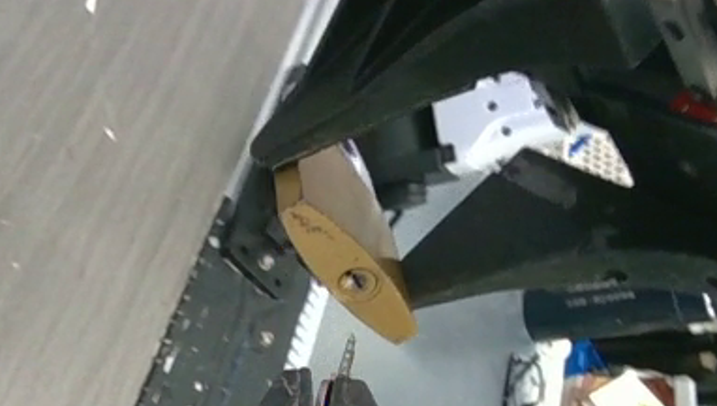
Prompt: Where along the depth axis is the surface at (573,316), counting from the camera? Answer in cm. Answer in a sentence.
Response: The depth is 92.8 centimeters.

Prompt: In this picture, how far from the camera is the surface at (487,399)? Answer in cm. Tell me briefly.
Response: 85.1 centimeters.

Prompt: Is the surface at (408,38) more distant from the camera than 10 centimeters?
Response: yep

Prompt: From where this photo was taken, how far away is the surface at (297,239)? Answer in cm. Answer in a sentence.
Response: It's about 23.5 centimeters away.

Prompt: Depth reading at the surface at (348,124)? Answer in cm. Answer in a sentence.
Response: I'd estimate 22.6 centimeters.

